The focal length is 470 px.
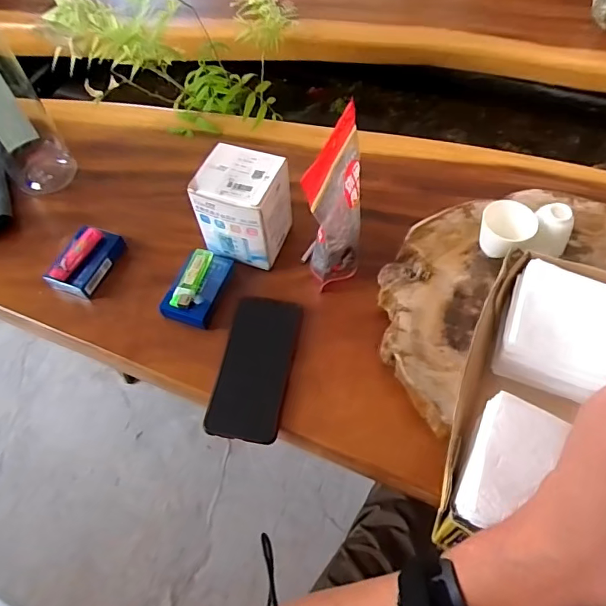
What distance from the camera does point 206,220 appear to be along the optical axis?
1.791 ft

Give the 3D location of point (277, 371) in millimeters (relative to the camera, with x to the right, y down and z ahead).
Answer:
(-26, 71, 491)

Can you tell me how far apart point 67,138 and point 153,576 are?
0.929m

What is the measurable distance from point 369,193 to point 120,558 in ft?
3.307

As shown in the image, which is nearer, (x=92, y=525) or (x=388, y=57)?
(x=388, y=57)

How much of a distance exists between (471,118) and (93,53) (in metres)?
0.644

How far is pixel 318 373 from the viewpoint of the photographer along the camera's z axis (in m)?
0.515

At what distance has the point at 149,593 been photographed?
3.398 ft

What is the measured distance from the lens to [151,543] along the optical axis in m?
1.109

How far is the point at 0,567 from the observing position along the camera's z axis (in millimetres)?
1093

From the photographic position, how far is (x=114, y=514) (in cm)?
112.4

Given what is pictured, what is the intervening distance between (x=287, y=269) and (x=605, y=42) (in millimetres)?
705

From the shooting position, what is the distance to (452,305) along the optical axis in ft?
1.624

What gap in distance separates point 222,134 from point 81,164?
0.690ft

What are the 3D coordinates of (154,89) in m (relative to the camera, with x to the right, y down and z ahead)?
(-0.228, -0.327, 0.724)

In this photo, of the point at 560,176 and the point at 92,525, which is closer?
the point at 560,176

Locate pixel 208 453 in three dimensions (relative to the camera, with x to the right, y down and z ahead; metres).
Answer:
(-0.239, 0.382, 1.195)

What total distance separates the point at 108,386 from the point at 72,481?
0.272 metres

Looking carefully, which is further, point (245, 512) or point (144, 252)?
point (245, 512)

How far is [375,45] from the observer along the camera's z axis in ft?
2.872

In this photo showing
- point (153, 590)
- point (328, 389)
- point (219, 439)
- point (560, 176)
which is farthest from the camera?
point (219, 439)

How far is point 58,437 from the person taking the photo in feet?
4.210

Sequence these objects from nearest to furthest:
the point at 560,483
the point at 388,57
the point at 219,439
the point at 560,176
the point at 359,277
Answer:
the point at 560,483 → the point at 359,277 → the point at 560,176 → the point at 388,57 → the point at 219,439
